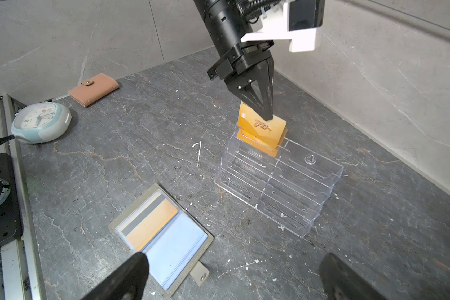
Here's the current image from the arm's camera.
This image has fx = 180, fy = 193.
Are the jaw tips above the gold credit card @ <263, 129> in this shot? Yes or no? No.
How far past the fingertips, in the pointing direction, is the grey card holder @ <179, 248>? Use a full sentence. The remaining forward travel before the fingers are even with the grey card holder @ <179, 248> is 6 in.
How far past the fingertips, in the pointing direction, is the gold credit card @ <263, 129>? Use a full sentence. The remaining forward travel before the fingers are even with the gold credit card @ <263, 129> is 9 in.
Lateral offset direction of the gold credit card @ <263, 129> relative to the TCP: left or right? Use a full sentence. With respect to the fingers, the gold credit card @ <263, 129> is located on the right.
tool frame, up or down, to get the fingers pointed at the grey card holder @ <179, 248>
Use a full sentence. In the end effector's frame, pointing straight at the grey card holder @ <179, 248> requires the gripper to move down.
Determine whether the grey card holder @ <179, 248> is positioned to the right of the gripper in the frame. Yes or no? No.
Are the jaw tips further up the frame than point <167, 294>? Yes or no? Yes.
